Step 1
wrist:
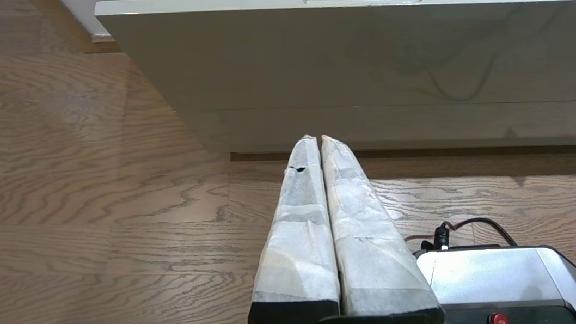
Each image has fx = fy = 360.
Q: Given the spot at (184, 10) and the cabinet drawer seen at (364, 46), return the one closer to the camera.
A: Between the cabinet drawer seen at (364, 46) and the spot at (184, 10), the nearer to the camera turns out to be the spot at (184, 10).
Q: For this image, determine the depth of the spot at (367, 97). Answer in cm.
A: In camera coordinates, the spot at (367, 97) has a depth of 58 cm.
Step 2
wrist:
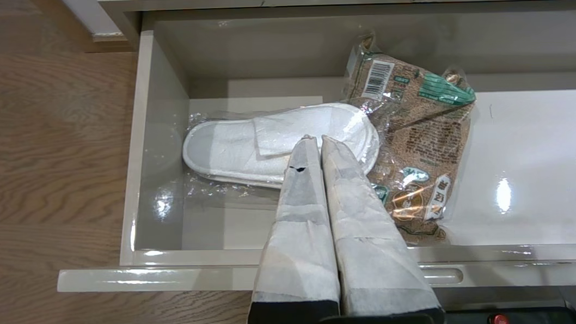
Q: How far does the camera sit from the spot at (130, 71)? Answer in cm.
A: The distance between the lens and the spot at (130, 71) is 104 cm.
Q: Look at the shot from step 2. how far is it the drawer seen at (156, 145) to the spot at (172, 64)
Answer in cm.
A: Straight-line distance, the drawer seen at (156, 145) to the spot at (172, 64): 13 cm.
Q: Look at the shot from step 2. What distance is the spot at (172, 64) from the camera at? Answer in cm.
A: The z-distance from the camera to the spot at (172, 64) is 49 cm.
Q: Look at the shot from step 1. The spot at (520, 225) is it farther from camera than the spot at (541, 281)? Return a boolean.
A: True
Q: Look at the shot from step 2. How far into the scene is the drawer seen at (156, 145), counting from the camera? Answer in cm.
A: Along the camera's viewing axis, the drawer seen at (156, 145) is 43 cm out.
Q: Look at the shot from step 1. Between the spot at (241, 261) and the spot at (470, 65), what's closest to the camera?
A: Of the two, the spot at (241, 261) and the spot at (470, 65), the one nearest the camera is the spot at (470, 65).
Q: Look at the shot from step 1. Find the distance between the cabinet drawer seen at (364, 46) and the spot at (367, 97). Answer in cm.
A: In the real scene, the cabinet drawer seen at (364, 46) and the spot at (367, 97) are separated by 15 cm, point to point.
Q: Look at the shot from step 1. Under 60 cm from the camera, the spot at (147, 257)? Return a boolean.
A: False
